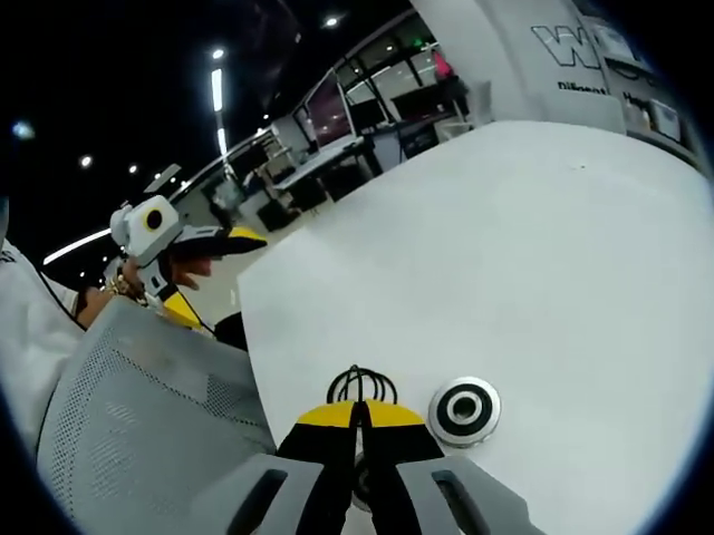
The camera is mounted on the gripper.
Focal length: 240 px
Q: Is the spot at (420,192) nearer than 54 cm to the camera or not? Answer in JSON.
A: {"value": true}
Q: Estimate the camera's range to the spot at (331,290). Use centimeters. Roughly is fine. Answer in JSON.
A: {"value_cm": 28}
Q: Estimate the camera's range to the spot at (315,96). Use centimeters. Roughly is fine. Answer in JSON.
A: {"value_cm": 60}
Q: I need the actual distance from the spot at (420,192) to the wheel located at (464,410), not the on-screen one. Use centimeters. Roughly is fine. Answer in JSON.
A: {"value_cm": 37}
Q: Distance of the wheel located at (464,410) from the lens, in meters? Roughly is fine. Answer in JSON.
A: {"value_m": 0.11}
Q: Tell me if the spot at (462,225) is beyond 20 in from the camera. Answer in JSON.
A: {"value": false}
